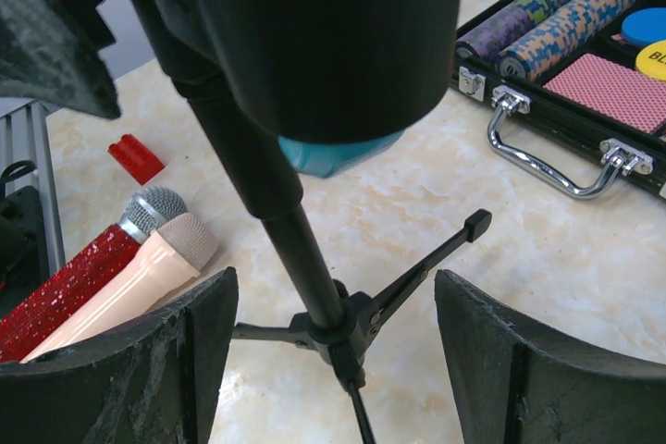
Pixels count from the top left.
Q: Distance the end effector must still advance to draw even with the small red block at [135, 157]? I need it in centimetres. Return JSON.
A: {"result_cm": 24.2}
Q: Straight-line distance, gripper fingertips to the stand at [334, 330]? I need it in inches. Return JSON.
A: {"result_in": 0.8}
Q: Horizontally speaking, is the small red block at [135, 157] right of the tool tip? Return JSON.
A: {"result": false}
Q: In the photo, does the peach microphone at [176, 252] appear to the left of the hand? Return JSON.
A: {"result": true}
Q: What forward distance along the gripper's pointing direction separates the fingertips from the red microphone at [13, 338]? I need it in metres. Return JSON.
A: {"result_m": 0.044}
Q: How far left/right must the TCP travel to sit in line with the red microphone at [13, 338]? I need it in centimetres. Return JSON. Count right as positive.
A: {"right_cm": -24.0}
